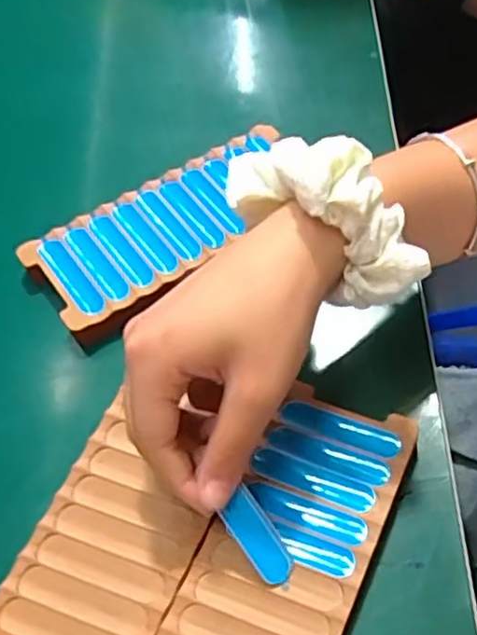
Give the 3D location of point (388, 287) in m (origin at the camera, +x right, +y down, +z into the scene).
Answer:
(0.063, -0.010, 0.274)

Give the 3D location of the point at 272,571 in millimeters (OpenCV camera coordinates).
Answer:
(14, 115, 280)

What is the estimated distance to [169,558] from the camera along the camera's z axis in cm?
29.5

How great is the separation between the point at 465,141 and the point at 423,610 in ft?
0.73

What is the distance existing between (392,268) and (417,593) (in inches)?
5.85

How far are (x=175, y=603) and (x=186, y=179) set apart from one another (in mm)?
260

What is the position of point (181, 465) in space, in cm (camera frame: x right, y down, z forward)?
(-2.4, 6.5, 27.9)

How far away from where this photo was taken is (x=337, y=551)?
284mm

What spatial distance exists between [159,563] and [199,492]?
0.05m

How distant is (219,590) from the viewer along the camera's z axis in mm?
283

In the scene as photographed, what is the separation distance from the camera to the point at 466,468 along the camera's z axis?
48.8 cm

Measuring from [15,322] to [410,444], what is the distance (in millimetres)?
551

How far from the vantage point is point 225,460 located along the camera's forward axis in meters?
0.27

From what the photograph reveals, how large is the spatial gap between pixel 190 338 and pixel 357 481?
108 mm

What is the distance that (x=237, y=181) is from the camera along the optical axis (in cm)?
31.4

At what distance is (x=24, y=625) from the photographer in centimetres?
28.7

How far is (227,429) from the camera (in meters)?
0.27

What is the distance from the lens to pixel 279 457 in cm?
31.4
